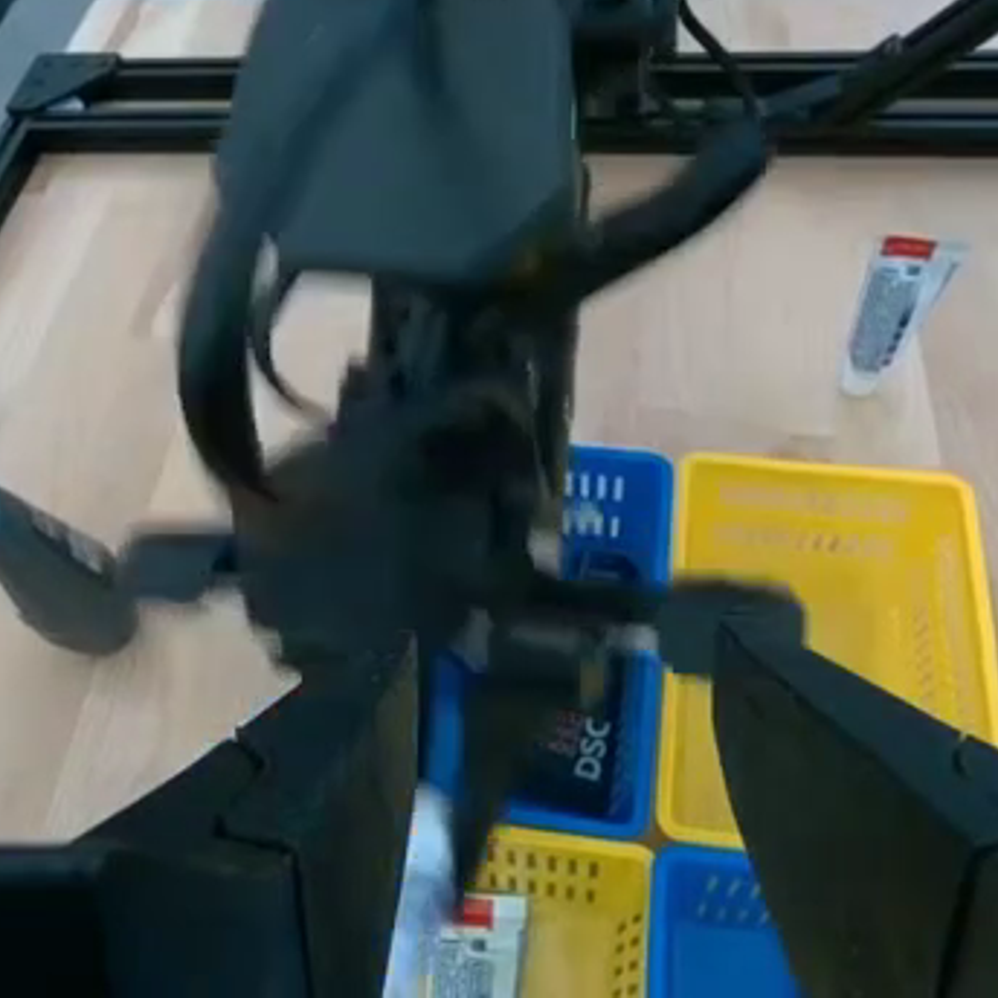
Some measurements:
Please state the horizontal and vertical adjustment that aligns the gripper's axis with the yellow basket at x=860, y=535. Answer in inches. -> right by 5.9 in, down by 3.8 in
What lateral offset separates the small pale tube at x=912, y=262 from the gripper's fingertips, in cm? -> right by 16.9 cm
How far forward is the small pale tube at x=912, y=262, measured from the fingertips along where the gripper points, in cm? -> 29.5 cm
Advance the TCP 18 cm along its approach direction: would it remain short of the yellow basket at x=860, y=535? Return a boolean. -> true
